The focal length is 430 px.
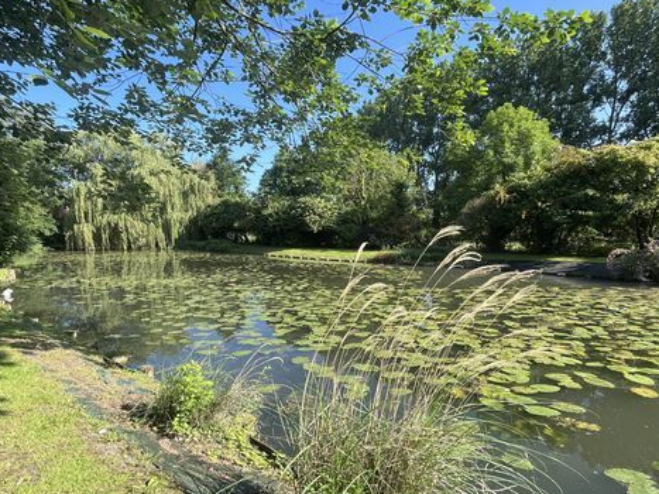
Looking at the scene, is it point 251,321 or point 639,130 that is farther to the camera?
point 639,130

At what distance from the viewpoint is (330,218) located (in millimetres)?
29852

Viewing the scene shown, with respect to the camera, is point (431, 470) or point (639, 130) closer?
point (431, 470)

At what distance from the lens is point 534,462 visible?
342 centimetres

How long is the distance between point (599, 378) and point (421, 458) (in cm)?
400

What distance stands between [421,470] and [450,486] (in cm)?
19

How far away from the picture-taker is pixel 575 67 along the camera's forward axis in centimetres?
3761

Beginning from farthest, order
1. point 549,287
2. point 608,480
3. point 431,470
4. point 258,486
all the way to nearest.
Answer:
point 549,287, point 608,480, point 258,486, point 431,470

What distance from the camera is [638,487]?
294cm

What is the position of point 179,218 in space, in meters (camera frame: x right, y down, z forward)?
(-10.91, -2.06, 31.11)

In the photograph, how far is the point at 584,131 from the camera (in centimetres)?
3720

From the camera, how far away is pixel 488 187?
2582 centimetres

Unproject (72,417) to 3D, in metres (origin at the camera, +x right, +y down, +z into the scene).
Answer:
(-2.03, 1.35, 3.32)

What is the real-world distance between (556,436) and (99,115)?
506cm

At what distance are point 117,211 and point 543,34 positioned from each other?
4544 mm

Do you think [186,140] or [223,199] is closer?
[186,140]

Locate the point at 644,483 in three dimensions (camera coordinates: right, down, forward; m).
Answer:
(2.24, 1.69, 2.99)

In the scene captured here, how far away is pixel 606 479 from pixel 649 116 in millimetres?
39469

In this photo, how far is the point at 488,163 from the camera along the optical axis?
26689 millimetres

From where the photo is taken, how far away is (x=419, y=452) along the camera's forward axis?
198cm

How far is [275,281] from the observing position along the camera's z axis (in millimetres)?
15039

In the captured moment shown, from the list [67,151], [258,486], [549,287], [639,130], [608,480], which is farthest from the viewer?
[639,130]

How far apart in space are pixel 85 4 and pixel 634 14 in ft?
149
